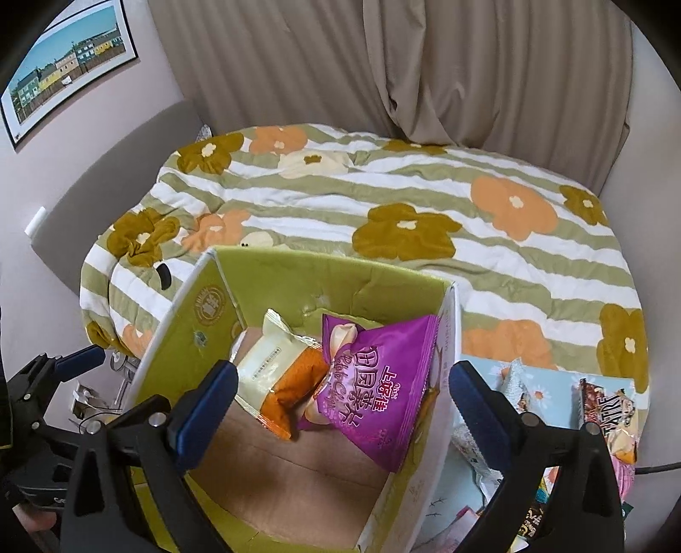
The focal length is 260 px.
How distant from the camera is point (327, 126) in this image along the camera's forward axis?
997mm

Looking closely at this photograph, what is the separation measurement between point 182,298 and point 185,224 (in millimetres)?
669

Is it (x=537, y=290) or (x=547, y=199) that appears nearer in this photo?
(x=537, y=290)

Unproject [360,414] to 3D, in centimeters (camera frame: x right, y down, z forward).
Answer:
(1.5, 9.4, 18.2)

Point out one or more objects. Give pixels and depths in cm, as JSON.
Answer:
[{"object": "flowered green-striped quilt", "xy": [426, 204], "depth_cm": 65.7}, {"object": "cream-and-orange snack pack", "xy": [277, 374], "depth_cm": 22.7}, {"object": "purple chips bag", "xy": [379, 396], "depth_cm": 18.5}, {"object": "open green cardboard box", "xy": [183, 336], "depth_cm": 22.6}]

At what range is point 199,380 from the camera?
250mm

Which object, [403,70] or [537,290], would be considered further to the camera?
[403,70]

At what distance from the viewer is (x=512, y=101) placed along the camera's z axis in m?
0.65

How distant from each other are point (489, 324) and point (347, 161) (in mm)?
689

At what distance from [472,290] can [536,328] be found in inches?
6.70

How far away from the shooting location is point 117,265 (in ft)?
1.98

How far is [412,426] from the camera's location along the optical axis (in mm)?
176

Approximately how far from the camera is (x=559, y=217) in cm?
54.7

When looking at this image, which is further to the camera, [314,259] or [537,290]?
[537,290]

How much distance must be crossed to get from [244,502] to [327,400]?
171mm

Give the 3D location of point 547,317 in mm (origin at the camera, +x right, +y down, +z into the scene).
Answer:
(458, 60, 445)

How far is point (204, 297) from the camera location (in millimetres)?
248

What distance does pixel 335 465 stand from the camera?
22.1cm
